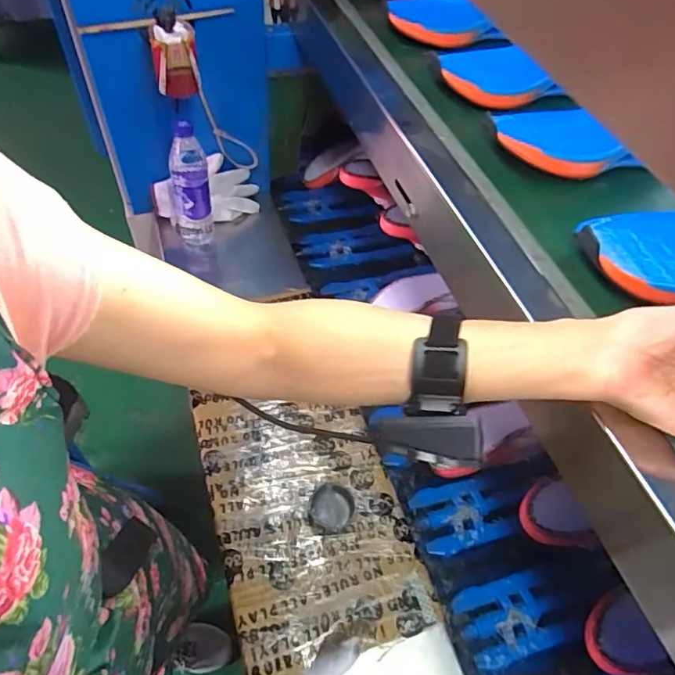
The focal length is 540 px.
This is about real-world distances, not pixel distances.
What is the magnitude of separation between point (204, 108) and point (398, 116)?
436 millimetres

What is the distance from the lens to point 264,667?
586 millimetres

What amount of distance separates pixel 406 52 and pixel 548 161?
0.300m

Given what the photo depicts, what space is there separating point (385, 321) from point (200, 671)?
1.115 metres

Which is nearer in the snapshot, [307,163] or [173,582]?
[173,582]

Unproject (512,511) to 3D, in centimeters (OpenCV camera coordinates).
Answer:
(24.5, 24.6, 75.6)

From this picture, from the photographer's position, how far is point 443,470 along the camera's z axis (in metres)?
0.777

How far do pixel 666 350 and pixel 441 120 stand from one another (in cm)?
37.0

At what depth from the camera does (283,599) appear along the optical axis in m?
0.634

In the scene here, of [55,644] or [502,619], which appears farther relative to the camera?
[502,619]

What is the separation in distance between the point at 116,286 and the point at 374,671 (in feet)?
1.789

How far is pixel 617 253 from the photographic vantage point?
468 mm

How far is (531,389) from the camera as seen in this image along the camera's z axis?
0.367 metres

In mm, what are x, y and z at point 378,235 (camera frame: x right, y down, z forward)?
(81, -199, 1071)

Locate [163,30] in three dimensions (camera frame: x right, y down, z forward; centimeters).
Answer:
(-25.1, -44.0, 77.9)

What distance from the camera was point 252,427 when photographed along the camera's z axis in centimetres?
77.9

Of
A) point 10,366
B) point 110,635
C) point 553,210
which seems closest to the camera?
point 10,366

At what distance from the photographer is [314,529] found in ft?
2.247

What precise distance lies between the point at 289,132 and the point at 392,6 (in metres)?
0.339

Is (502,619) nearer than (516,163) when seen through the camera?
No

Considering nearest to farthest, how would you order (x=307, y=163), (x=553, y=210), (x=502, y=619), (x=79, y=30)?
(x=553, y=210) → (x=502, y=619) → (x=79, y=30) → (x=307, y=163)

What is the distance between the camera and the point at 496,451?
778mm

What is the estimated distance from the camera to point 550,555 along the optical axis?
86.8 centimetres
